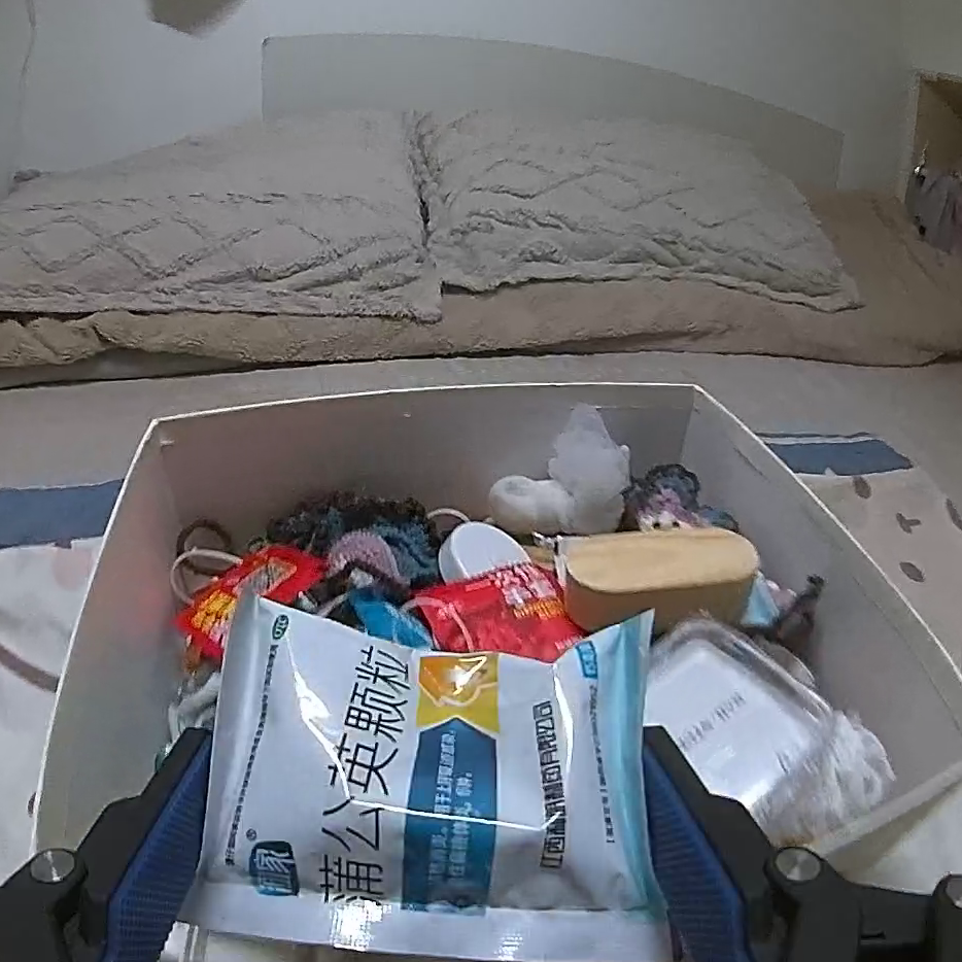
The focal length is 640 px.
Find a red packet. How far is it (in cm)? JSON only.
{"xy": [278, 570], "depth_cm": 28.0}
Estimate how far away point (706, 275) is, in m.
0.71
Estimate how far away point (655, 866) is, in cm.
9.3
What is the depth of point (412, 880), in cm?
10.0
